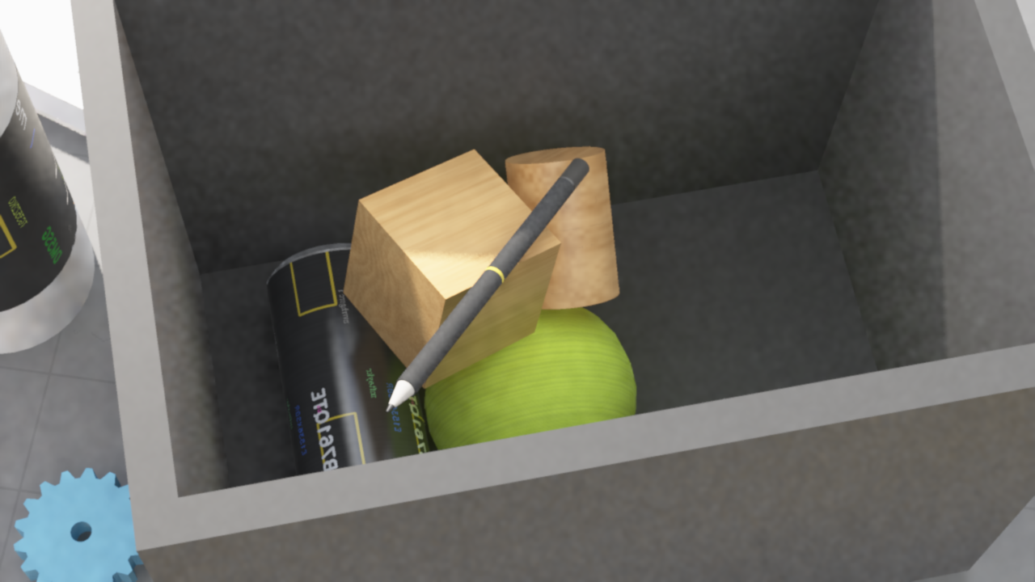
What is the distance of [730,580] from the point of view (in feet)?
2.275

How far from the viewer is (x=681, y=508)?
0.595 meters

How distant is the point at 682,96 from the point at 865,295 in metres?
0.122

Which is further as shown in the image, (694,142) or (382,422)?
(694,142)

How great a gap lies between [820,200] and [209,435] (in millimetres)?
293

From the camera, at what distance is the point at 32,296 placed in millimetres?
752

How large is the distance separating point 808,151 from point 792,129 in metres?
0.025

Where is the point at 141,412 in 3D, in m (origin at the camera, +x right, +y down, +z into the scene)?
(-0.109, 0.035, 0.543)

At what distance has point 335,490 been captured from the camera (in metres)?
0.534

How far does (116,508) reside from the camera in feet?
2.446

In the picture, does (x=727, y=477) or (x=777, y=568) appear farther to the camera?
(x=777, y=568)

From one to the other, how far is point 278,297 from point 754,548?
0.721 feet

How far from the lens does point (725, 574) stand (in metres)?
0.683

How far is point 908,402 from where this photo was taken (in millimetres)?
550

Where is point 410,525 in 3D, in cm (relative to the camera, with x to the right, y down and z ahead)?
(-3.2, 6.9, 55.5)

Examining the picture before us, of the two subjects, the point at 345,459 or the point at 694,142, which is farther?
the point at 694,142

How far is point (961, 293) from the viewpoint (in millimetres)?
668
